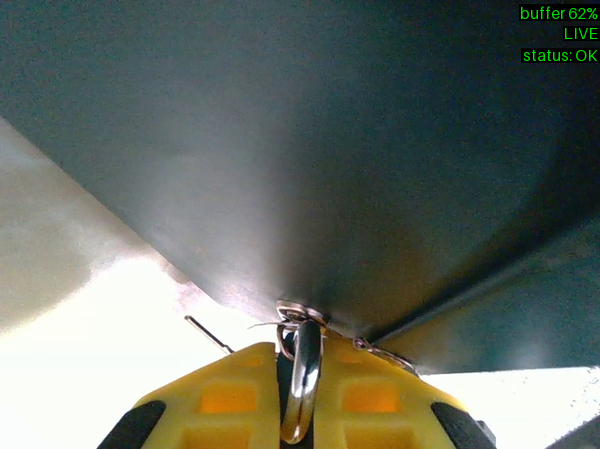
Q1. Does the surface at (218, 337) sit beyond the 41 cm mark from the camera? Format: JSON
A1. {"estimate": false}

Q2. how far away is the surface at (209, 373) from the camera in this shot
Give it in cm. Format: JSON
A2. {"estimate_cm": 7.3}

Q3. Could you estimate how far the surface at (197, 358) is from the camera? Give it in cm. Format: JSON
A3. {"estimate_cm": 20.5}

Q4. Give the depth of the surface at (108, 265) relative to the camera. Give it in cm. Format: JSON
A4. {"estimate_cm": 10.0}

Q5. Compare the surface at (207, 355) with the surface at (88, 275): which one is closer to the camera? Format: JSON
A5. {"estimate": "surface at (88, 275)"}

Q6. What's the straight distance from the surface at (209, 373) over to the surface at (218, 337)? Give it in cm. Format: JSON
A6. {"estimate_cm": 16.2}

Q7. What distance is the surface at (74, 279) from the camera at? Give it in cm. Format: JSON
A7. {"estimate_cm": 9.0}

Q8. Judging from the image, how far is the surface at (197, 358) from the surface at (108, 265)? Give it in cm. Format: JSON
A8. {"estimate_cm": 12.2}

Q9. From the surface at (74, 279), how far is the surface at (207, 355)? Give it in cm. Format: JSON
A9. {"estimate_cm": 14.3}

